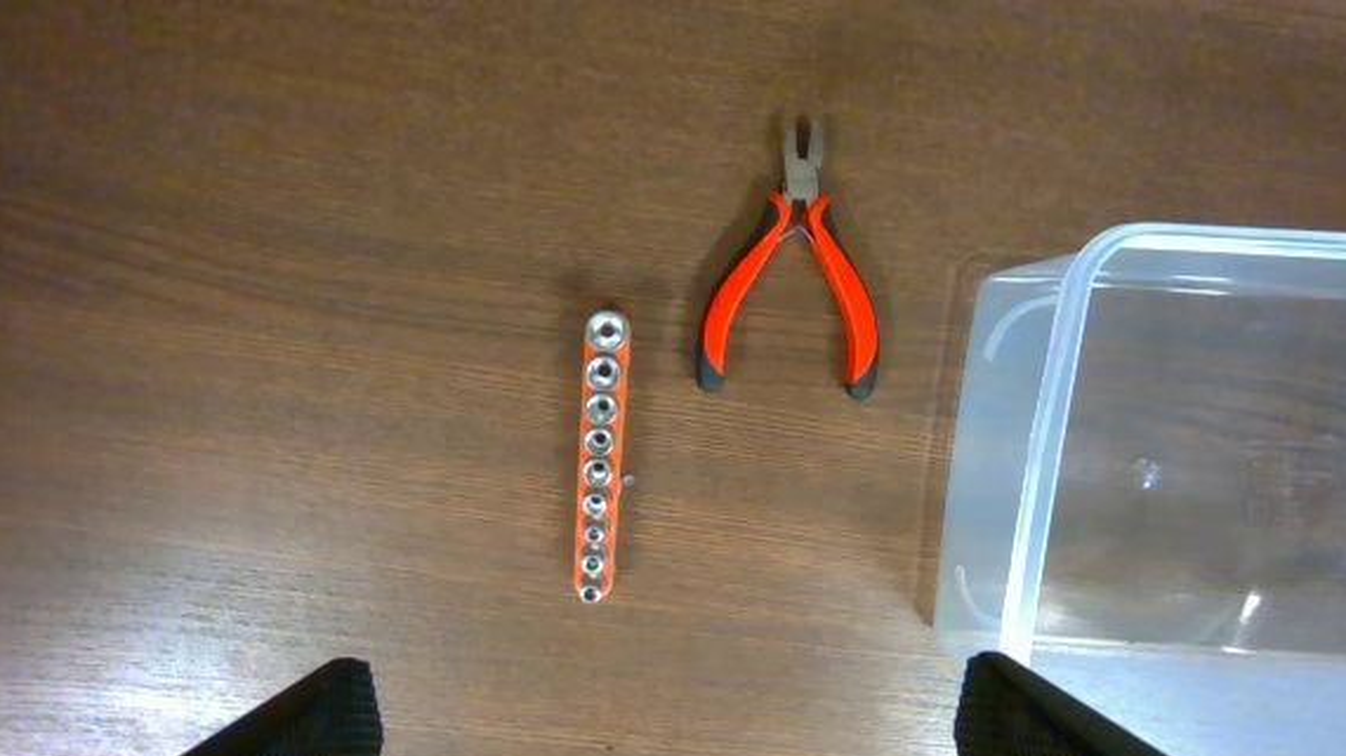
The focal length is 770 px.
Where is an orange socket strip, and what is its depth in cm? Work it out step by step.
Pixel: (606, 340)
Edge pixels: (593, 602), (609, 312)
Size in pixels = sqrt((609 - 593)**2 + (602 - 312)**2) = 290 px
True size ~ 12.1 cm
Depth = focal length * true size / size in pixels = 770 * 12.1 / 290 = 32.1 cm
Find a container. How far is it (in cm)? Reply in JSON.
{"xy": [1182, 556], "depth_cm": 33.5}
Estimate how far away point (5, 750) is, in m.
0.34
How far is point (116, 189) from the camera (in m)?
0.30
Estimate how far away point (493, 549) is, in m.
0.33
